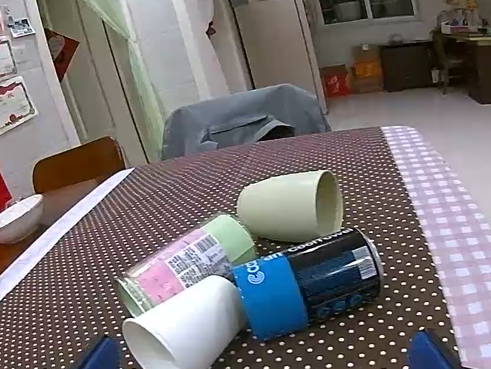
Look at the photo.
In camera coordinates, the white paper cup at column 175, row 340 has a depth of 23.8 centimetres.
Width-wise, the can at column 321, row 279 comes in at 6.3 centimetres.
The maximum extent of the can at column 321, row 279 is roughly 11.1 centimetres.
